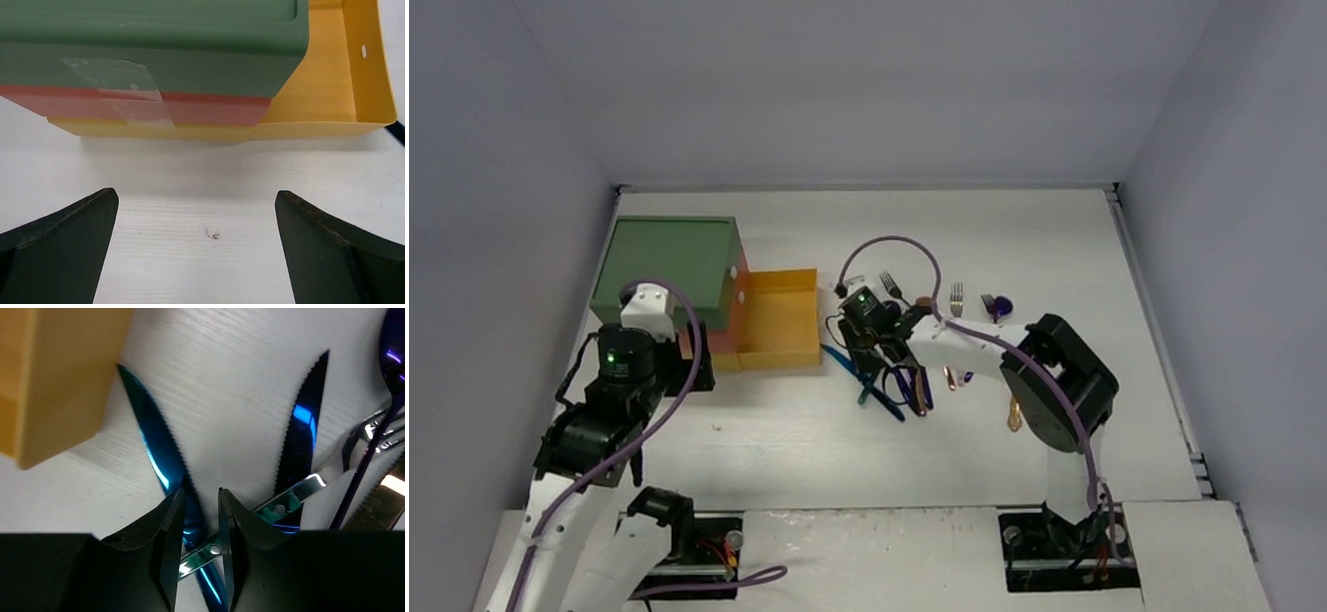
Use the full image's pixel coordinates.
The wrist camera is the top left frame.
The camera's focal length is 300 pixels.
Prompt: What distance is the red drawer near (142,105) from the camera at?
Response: 22.1 centimetres from the camera.

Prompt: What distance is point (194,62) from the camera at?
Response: 15.1 centimetres from the camera.

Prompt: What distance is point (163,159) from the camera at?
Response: 34.6 centimetres from the camera.

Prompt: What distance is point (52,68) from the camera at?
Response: 16.4 centimetres from the camera.

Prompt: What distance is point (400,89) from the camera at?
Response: 35.7 centimetres from the camera.

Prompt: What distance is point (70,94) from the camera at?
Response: 20.3 centimetres from the camera.

